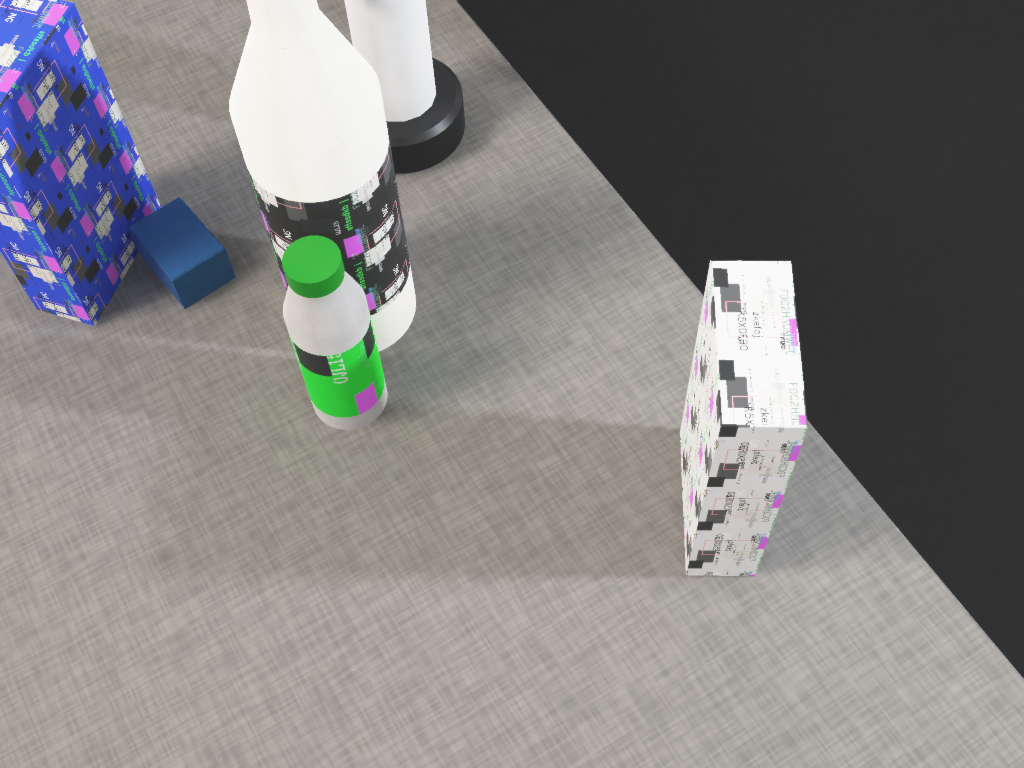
### How far does the camera sit from the box at column 740, row 416?
1: 55.0cm
2: 25.9cm
3: 12.2cm
1

### farther from camera: the point at column 221, row 117 than the bottle at column 332, row 335?
1: No
2: Yes
2

### Distance to the point at column 116, row 77 exceeds distance to the block at column 182, row 252 by how much?
1: 6.7cm
2: 12.1cm
2

